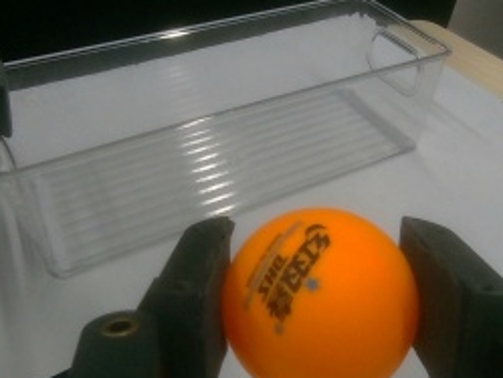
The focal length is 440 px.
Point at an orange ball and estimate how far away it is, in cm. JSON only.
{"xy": [320, 286], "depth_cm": 7.5}
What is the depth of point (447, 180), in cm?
29.4
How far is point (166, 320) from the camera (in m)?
0.070
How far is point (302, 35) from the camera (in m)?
0.316
